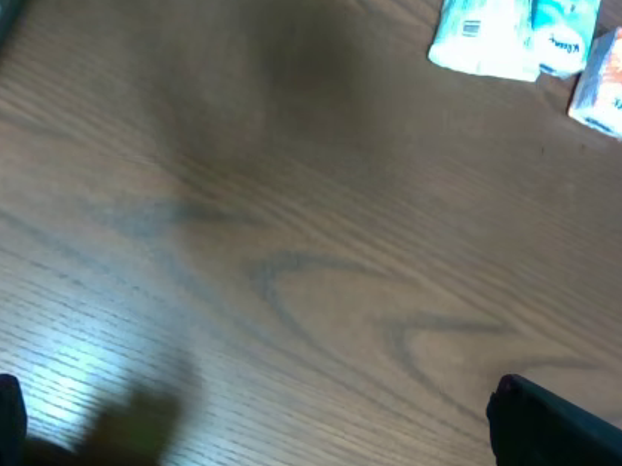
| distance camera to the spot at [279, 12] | 35.1 cm |
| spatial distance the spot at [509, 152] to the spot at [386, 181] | 11.2 cm |
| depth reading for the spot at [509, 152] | 41.0 cm |
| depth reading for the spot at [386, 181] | 37.3 cm |
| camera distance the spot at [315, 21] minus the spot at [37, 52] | 6.4 cm |
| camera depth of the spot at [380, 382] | 36.4 cm |
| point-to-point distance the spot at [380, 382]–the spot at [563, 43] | 29.2 cm |
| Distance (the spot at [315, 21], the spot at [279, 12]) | 2.8 cm |
